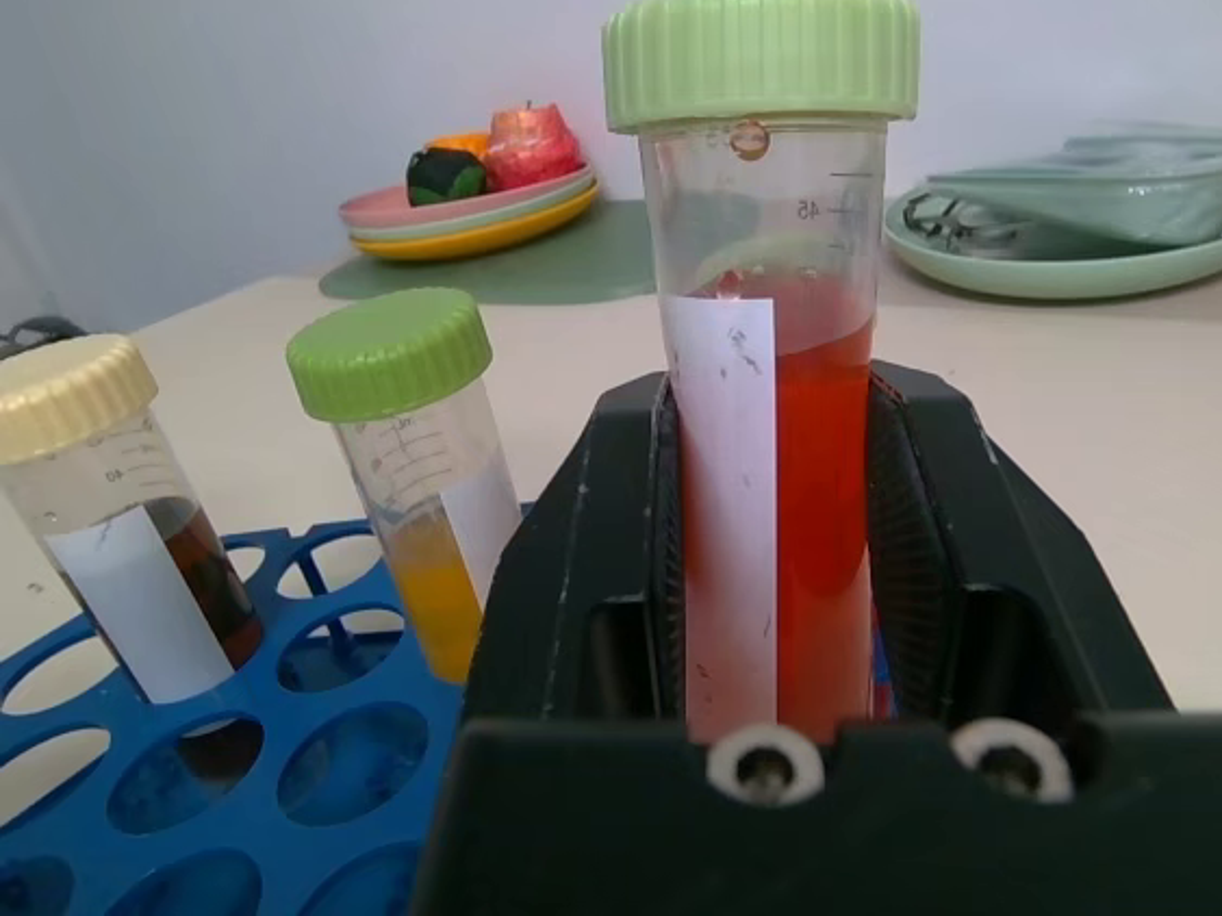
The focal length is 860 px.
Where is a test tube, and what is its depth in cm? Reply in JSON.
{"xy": [94, 480], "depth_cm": 15.5}
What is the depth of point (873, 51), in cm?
7.6
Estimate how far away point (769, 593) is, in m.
0.092
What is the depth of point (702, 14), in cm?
7.4
